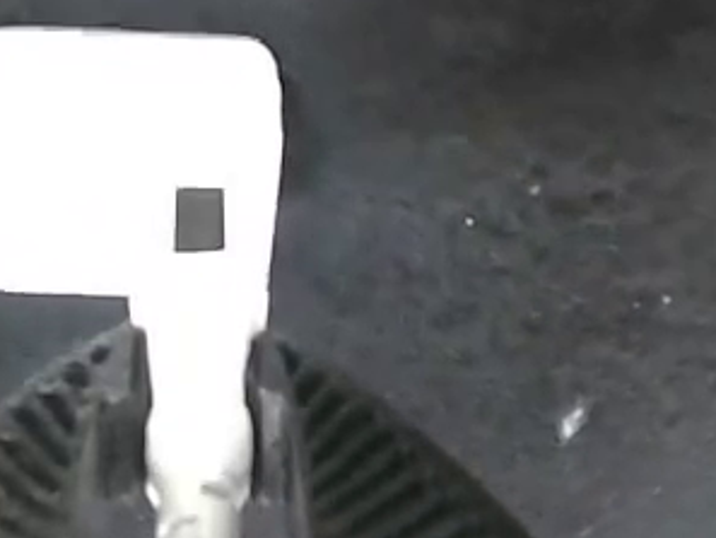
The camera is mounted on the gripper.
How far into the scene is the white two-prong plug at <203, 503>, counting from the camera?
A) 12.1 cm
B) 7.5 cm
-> A
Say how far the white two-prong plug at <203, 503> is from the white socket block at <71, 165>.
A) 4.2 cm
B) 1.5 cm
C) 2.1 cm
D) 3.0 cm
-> A
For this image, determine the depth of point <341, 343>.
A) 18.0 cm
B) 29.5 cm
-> A
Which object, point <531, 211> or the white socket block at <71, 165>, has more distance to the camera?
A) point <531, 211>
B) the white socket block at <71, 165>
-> A
